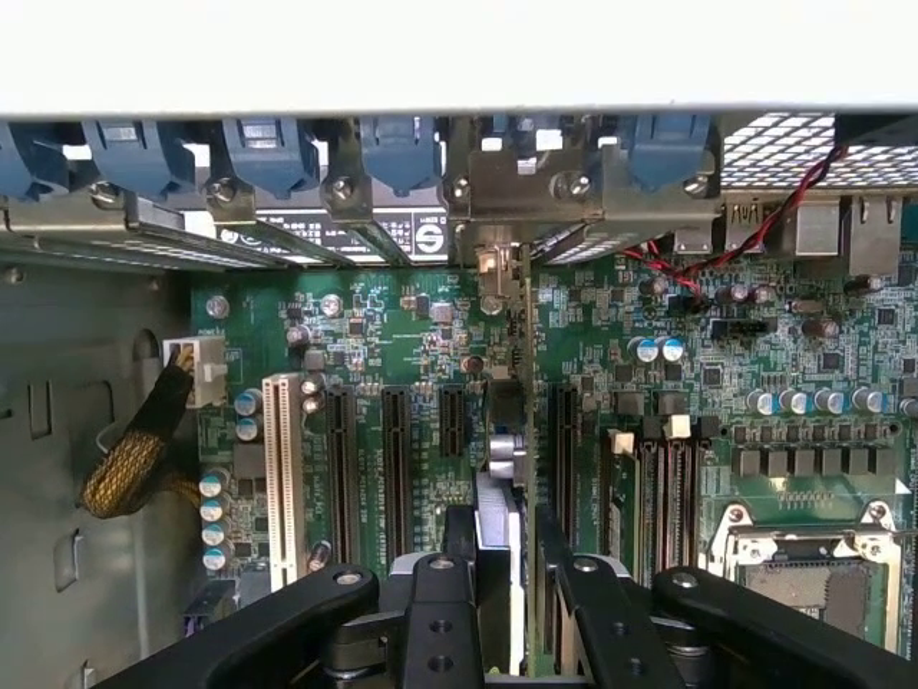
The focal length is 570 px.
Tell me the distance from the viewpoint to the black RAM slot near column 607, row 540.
21.4 cm
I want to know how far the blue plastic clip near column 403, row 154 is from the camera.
8.4 cm
